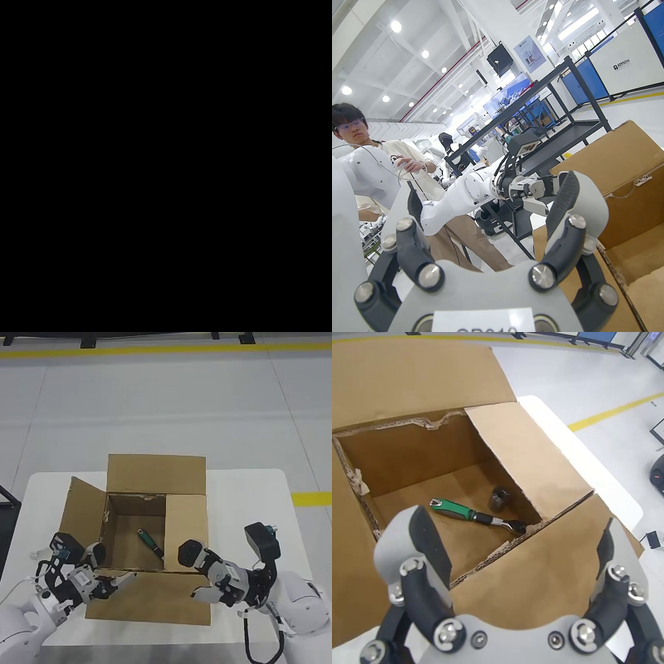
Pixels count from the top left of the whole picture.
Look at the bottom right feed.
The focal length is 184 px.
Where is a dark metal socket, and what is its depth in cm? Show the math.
Position in the image: (500, 498)
Opposite edges: (493, 512), (504, 489)
Apparent size = √((504 - 493)² + (512 - 489)²) = 25 px
True size ≈ 5.5 cm
Depth = focal length × true size / apparent size = 184 × 5.5 / 25 = 40.5 cm
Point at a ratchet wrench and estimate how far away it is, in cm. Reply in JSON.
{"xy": [475, 516], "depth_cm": 36.8}
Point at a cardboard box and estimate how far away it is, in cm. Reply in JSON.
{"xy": [421, 461], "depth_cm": 33.3}
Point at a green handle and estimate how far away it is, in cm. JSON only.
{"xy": [452, 510], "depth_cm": 35.0}
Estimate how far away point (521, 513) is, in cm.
39.5
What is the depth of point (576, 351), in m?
3.034
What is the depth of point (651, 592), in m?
1.211
